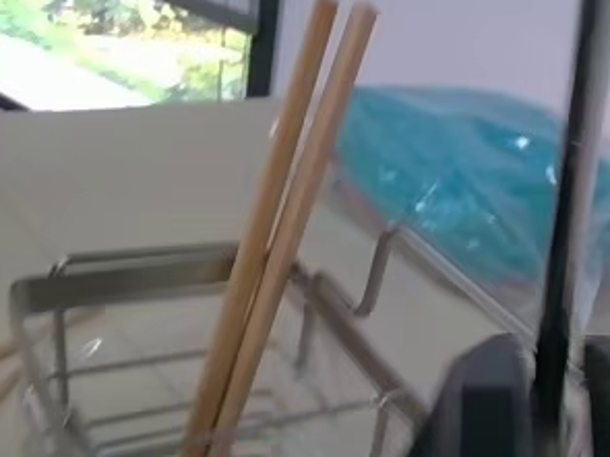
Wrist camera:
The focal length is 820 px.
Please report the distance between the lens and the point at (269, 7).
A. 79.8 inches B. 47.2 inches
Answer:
B
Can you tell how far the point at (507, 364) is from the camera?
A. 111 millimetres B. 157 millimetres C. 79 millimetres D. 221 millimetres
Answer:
C
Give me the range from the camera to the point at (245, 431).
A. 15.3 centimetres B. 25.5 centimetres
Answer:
B
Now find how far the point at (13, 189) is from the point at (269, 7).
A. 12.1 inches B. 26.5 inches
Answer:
B
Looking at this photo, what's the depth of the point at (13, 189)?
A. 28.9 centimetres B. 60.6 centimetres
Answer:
B
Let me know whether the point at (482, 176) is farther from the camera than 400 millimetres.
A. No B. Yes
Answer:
B
